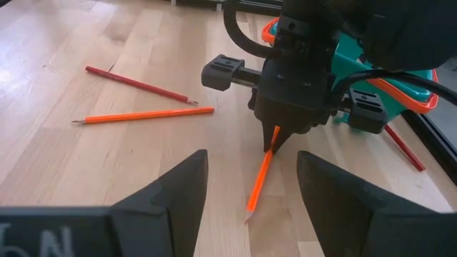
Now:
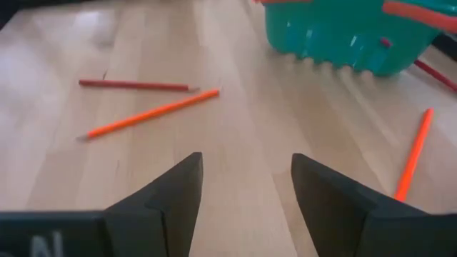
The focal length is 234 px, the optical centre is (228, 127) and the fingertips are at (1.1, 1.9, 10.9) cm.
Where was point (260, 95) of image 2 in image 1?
[250, 122]
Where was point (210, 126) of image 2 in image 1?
[200, 139]
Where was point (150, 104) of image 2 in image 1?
[149, 106]
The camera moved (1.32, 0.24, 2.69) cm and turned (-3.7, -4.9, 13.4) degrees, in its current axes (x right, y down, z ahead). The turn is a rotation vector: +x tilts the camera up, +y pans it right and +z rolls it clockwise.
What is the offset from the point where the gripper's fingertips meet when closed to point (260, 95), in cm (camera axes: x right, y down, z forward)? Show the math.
Match in image 1: (250, 122)
Lens distortion: small
Without the rotation = (250, 122) rotated by (3.7, 4.9, -13.4) degrees = (267, 99)
Shift in x = 267 - 260 = 7 px, too small to triangulate
Depth by eye ≈ 29.3 cm
Right of the camera = (x - centre x) × depth / focal length = (260 - 228) × 29.3 / 234 = 4.0 cm
Down from the camera = (y - centre y) × depth / focal length = (95 - 127) × 29.3 / 234 = -4.0 cm
Offset = (right, down, depth) - fingertips = (4.0, -4.0, 29.3) - (1.1, 1.9, 10.9) = (2.9, -5.9, 18.4) cm
Between the fingers? no
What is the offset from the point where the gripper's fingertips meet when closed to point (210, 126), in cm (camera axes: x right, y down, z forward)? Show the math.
Match in image 1: (200, 139)
Lens distortion: small
Without the rotation = (200, 139) rotated by (3.7, 4.9, -13.4) degrees = (222, 128)
Shift in x = 222 - 210 = 12 px
Pixels from centre = 222 - 228 = -6 px
Depth = (focal length × move right - pixels from centre × move ahead) / shift = (234 × 1.32 - (-6) × 2.69) / 12 = (308.88 - (-16.14)) / 12 = 325.02 / 12 = 27.1 cm
Right of the camera = (x - centre x) × depth / focal length = (210 - 228) × 27.1 / 234 = -2.1 cm
Down from the camera = (y - centre y) × depth / focal length = (126 - 127) × 27.1 / 234 = -0.1 cm
Offset = (right, down, depth) - fingertips = (-2.1, -0.1, 27.1) - (1.1, 1.9, 10.9) = (-3.2, -2.0, 16.2) cm
Between the fingers? no
